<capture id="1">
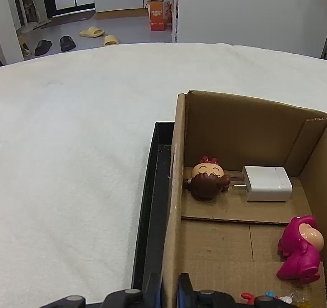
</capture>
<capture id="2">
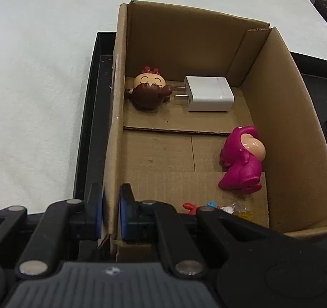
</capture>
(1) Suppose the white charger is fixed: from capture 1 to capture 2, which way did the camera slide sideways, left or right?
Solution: right
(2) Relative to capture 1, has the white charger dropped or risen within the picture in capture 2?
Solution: risen
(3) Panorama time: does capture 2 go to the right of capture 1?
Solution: yes
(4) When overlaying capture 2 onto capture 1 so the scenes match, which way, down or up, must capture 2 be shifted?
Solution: down
